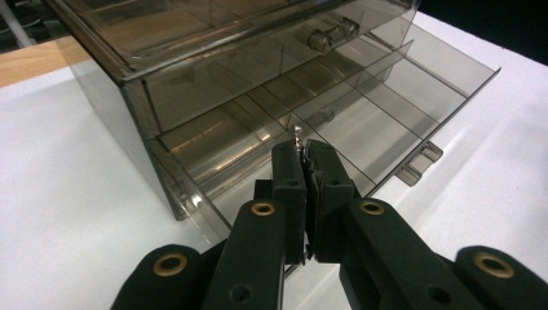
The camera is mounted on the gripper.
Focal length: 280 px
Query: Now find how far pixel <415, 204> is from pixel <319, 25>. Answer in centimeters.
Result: My estimate is 13.5 centimeters.
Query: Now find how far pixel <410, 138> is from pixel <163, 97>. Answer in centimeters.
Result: My estimate is 20.1 centimeters.
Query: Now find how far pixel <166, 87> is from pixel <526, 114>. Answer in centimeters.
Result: My estimate is 32.8 centimeters.
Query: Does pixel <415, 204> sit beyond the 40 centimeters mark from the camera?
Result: no
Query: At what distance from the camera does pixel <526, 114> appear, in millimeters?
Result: Close to 268 millimeters.
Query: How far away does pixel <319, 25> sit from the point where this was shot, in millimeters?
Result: Estimated at 152 millimeters.
